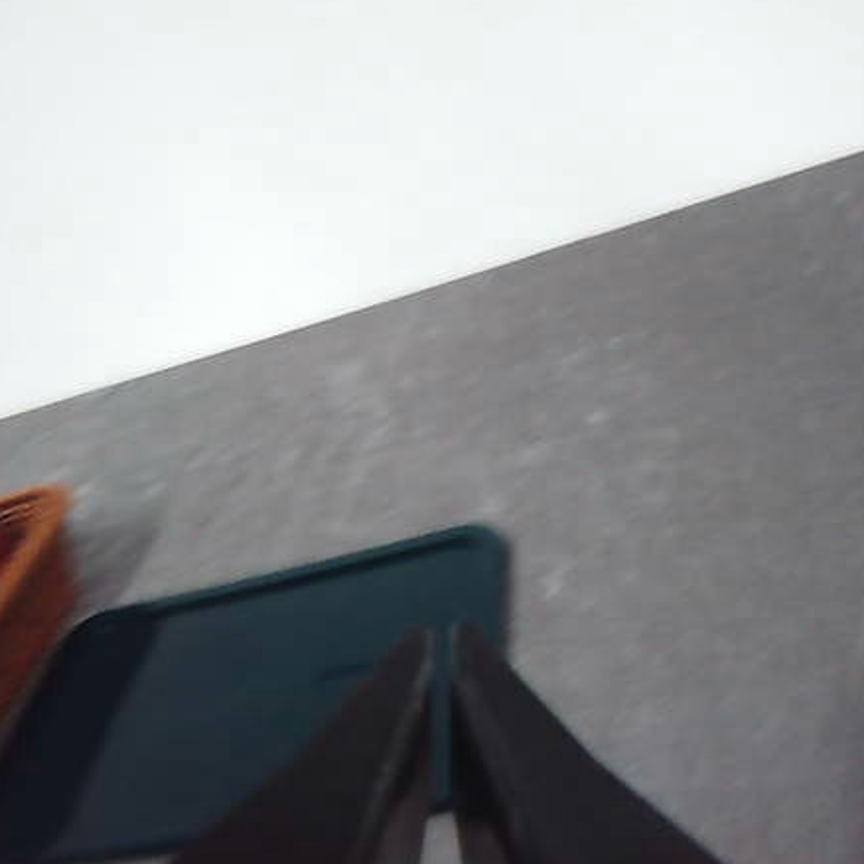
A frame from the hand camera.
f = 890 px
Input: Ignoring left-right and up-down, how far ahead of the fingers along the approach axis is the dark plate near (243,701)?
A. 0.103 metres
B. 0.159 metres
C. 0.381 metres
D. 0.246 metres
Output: D
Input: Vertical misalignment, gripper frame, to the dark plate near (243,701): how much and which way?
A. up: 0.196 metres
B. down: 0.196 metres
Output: B
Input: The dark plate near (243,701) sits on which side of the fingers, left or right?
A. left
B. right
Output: A
